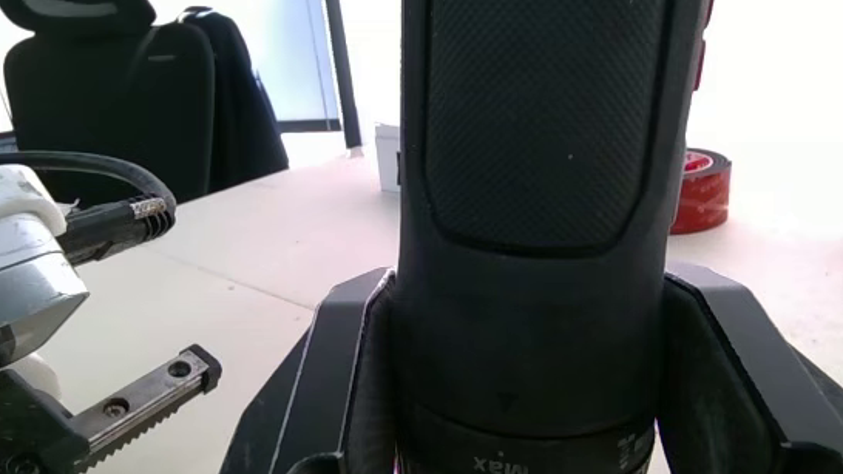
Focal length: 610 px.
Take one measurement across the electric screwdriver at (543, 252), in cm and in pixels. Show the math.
Actual span ≈ 3.2 cm
Edges: (400, 249), (663, 256)
Span in pixels = √((663 − 400)² + (256 − 249)²) = 263 px
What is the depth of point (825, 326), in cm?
33.1
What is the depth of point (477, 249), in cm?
7.0
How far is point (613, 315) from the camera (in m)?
0.07
